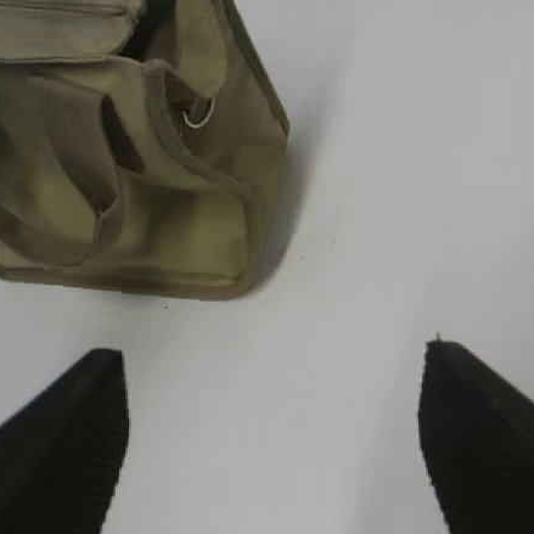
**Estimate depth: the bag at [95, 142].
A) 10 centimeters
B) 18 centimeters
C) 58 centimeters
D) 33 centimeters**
D

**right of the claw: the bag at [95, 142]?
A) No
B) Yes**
A

